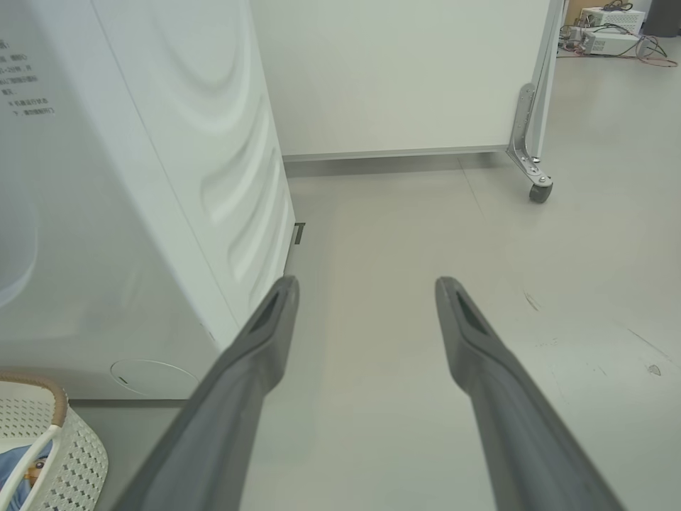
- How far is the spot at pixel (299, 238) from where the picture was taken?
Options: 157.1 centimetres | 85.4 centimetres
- 85.4 centimetres
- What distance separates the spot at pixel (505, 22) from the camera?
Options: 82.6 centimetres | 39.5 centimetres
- 82.6 centimetres
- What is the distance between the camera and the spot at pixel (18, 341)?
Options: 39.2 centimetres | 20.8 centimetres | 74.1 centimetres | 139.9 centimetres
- 39.2 centimetres
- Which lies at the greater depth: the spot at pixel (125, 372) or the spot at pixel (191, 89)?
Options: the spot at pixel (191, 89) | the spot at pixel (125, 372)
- the spot at pixel (125, 372)
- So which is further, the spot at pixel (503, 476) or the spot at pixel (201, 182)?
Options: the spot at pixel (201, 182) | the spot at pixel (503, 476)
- the spot at pixel (201, 182)
